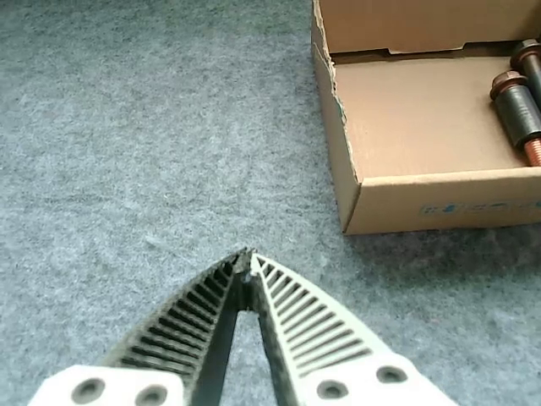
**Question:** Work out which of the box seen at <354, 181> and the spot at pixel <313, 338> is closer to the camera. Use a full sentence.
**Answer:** When the box seen at <354, 181> and the spot at pixel <313, 338> are compared by distance to the camera, the closer is the spot at pixel <313, 338>.

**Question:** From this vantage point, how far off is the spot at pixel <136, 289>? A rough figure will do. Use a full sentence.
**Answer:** The distance from the camera to the spot at pixel <136, 289> is 19 cm.

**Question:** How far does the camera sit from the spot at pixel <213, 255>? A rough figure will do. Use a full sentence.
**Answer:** The spot at pixel <213, 255> is at a depth of 20 cm.

